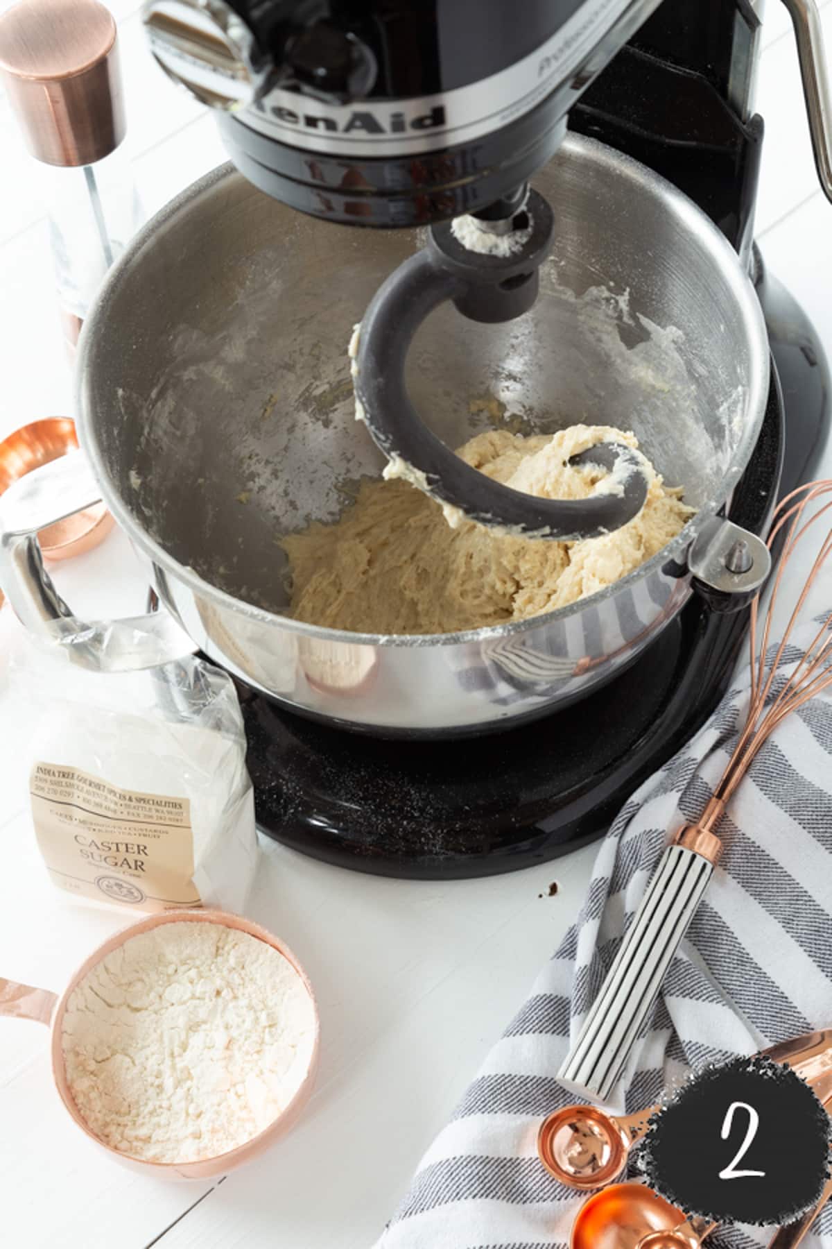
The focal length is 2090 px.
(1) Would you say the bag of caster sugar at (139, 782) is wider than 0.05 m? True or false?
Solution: true
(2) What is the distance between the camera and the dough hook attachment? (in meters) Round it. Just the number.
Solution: 0.65
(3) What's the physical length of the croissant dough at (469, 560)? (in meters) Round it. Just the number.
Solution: 0.16
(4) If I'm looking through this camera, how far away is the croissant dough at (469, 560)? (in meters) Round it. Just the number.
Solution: 0.86
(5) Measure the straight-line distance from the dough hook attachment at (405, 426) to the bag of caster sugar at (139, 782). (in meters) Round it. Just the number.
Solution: 0.21
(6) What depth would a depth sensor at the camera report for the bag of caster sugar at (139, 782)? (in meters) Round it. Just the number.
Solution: 0.79
